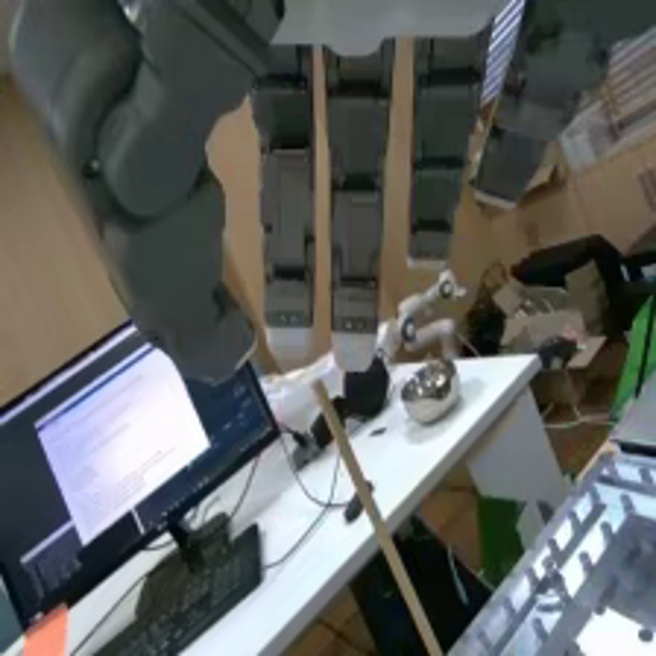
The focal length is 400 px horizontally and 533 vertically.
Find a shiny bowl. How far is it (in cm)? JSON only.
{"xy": [429, 390], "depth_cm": 72.3}
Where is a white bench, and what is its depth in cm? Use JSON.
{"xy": [314, 549], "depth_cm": 60.9}
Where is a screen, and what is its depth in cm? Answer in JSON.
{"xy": [118, 446], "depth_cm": 81.2}
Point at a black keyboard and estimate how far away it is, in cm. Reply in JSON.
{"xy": [183, 598], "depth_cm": 68.9}
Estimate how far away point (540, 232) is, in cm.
285.3
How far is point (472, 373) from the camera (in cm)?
77.8
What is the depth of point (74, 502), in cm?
78.6
